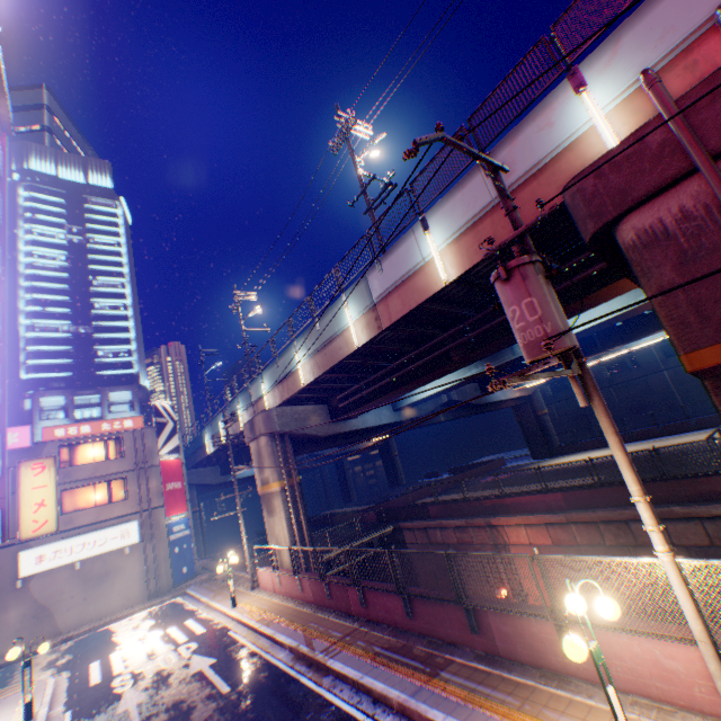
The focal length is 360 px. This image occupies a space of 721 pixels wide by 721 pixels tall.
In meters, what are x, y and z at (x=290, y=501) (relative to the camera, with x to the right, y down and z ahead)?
(-3.95, 7.94, 20.23)

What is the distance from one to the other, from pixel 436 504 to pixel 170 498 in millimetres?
20131

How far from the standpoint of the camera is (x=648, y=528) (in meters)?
5.50

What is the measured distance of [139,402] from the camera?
53.1 meters

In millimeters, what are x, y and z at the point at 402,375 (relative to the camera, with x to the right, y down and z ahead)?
(2108, 759, 17984)

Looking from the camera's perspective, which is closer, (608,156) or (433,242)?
(608,156)

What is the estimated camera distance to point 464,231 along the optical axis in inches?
423

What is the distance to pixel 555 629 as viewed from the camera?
271 inches

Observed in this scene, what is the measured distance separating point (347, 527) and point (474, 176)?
90.2 ft

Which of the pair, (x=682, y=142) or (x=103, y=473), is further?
(x=103, y=473)

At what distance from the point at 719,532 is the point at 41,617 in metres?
34.0

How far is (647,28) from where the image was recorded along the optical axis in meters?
7.17

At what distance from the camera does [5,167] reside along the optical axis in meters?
19.9

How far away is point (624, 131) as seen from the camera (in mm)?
7562

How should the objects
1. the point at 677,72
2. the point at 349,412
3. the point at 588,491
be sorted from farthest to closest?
the point at 349,412, the point at 588,491, the point at 677,72

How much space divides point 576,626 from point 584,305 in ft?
31.7

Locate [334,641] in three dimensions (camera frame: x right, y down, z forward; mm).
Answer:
(-800, 8491, 10891)

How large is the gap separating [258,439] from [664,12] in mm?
22665

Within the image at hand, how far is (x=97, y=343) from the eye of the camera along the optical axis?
174ft

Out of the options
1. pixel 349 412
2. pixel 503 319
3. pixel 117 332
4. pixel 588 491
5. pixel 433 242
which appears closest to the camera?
pixel 433 242

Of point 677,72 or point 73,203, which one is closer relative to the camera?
point 677,72

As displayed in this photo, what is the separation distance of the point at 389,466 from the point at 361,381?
41.8 meters

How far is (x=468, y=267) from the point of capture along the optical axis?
10.7 metres
